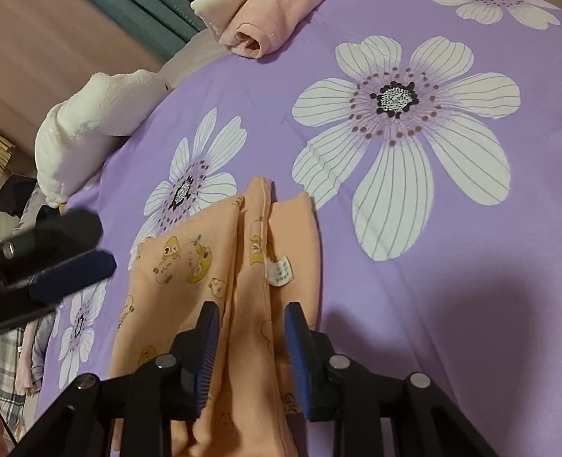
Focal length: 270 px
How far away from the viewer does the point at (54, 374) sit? The depth is 37.3cm.
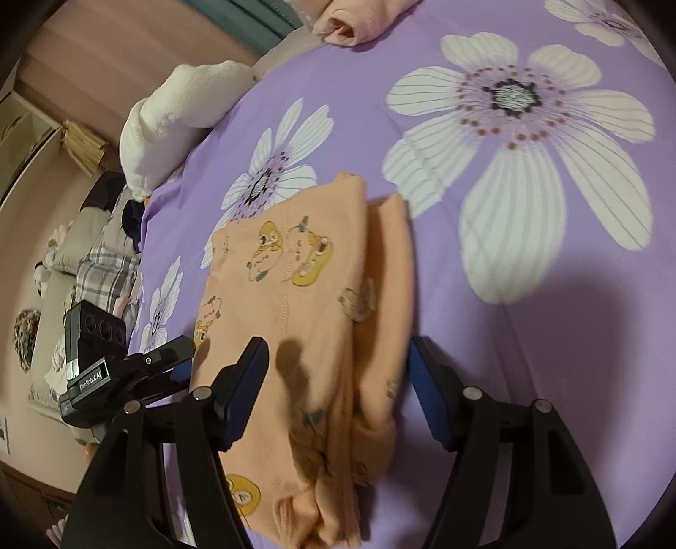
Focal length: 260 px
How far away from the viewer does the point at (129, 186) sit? The depth is 55.9cm.
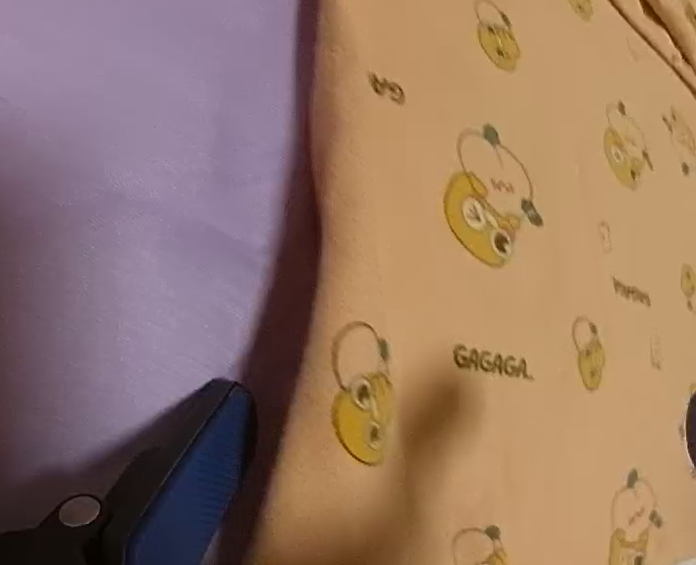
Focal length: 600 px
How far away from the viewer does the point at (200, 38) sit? The depth is 12.6cm.
